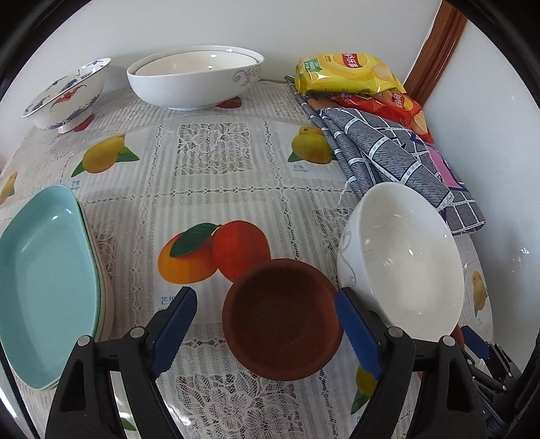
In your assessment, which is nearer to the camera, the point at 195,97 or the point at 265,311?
the point at 265,311

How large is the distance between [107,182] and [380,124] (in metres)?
0.334

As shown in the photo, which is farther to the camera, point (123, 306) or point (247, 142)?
point (247, 142)

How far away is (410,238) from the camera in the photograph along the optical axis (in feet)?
0.489

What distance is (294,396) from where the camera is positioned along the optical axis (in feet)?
0.361

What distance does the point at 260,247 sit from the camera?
15.7 centimetres

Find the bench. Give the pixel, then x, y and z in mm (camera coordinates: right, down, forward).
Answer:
(209, 189), at (-50, -40, 174)

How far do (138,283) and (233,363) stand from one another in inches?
3.40

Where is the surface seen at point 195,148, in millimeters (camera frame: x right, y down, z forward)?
(-74, -90, 194)

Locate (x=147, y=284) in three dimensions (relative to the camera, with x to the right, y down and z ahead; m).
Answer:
(-0.084, 0.035, 0.127)

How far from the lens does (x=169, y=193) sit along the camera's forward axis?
0.541 ft

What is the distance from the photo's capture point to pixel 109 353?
2.12 inches

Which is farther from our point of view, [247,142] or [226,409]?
[247,142]

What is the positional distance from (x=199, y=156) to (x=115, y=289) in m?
0.146

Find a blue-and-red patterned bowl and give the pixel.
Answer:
(65, 95)

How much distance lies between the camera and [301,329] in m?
0.120

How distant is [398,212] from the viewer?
0.146 meters

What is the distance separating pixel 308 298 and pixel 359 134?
17.2cm

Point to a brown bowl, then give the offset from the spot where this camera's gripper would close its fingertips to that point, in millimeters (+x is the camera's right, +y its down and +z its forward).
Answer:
(281, 318), offset (10, 18, -8)

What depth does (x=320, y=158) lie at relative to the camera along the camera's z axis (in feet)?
0.737
